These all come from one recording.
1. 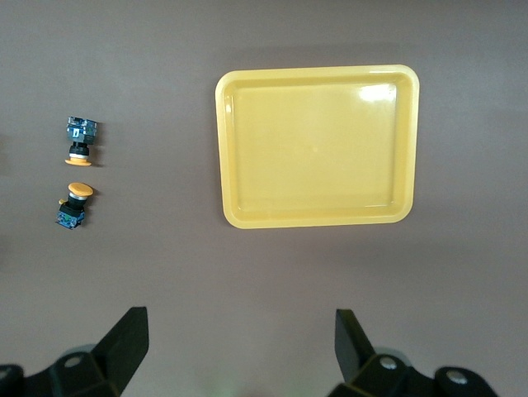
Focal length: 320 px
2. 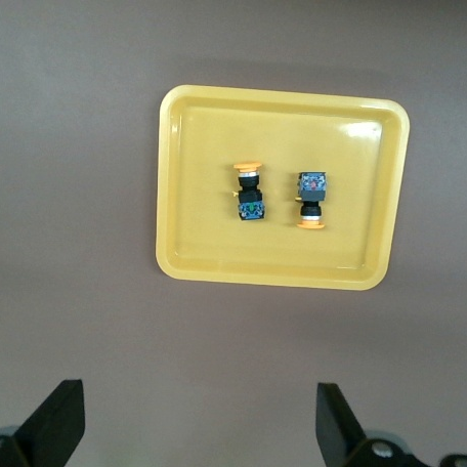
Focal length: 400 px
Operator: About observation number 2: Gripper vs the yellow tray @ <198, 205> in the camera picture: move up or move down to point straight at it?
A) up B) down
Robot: A
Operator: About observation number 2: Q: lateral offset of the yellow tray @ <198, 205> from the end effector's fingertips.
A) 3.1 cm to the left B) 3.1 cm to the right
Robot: A
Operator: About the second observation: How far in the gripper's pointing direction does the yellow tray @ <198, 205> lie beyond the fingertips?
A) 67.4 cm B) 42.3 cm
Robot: B
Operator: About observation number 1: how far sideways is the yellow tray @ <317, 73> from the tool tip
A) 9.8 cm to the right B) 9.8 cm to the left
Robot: A
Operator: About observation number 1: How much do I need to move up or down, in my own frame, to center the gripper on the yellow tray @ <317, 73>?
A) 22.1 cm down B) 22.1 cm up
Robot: B
